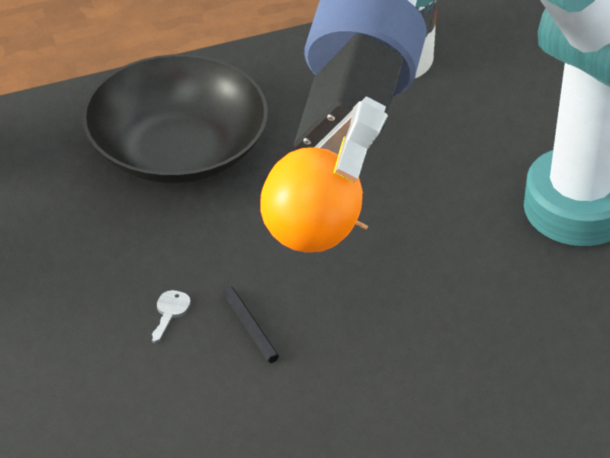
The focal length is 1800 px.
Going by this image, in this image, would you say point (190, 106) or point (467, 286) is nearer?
point (467, 286)

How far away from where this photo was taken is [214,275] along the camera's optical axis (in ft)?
4.551

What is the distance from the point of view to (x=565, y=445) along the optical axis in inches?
49.95

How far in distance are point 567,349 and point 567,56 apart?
21.5cm

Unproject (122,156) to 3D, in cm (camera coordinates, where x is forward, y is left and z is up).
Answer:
(147.2, 14.9, 5.9)

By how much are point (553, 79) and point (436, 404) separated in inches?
15.15

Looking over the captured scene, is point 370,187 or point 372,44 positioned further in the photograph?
point 370,187

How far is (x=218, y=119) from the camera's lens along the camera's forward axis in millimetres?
1509

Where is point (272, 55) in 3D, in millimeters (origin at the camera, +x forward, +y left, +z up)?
(1580, 28, 152)

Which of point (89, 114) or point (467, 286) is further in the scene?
point (89, 114)

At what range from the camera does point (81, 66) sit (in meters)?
2.972

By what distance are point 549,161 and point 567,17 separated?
0.711 ft

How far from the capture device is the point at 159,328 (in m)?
1.344

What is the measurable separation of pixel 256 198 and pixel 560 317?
0.265 m

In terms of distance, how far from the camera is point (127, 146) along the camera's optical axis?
1487 millimetres

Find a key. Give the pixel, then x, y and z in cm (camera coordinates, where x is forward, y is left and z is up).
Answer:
(170, 310), at (135.6, 10.1, -6.1)

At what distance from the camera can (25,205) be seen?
56.80 inches

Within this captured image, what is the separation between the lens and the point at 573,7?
3.853 feet
